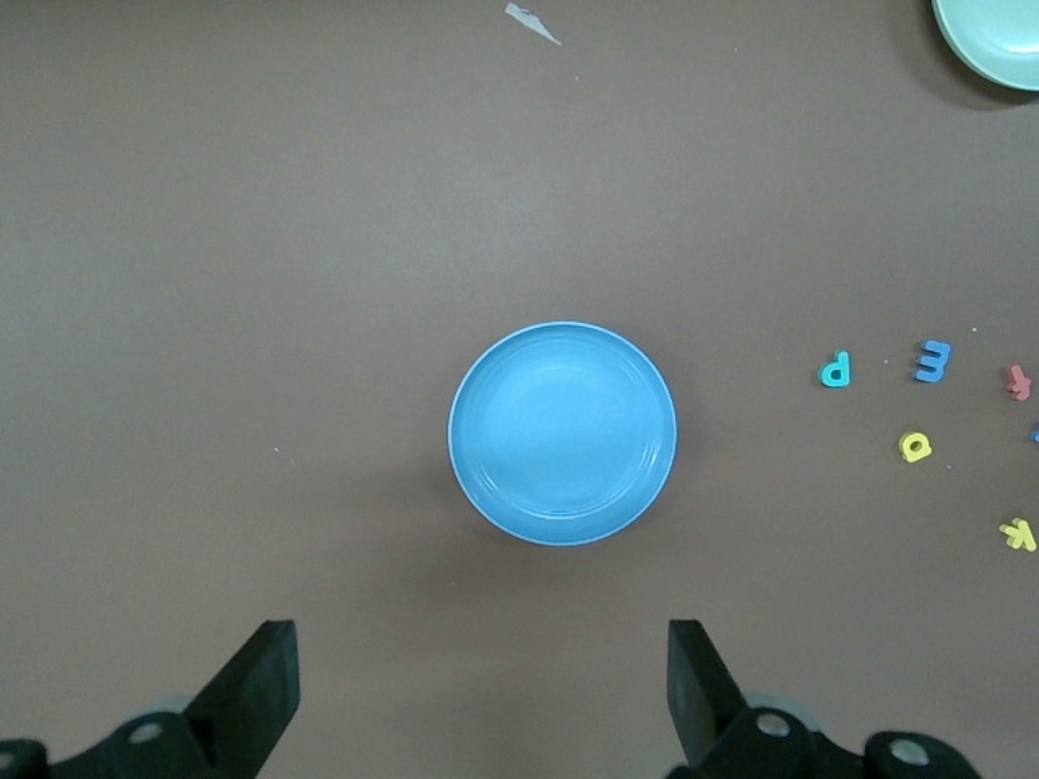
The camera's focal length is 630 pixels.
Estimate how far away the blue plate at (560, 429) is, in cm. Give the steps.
True span ≈ 19.7 cm
Edge pixels: (482, 513), (642, 354)
Span in pixels = √((642 - 482)² + (513 - 354)²) = 226 px
Distance = focal length × true span / span in pixels = 630 × 19.7 / 226 = 54.9 cm
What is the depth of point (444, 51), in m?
0.525
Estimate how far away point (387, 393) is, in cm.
56.2
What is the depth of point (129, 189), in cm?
53.4
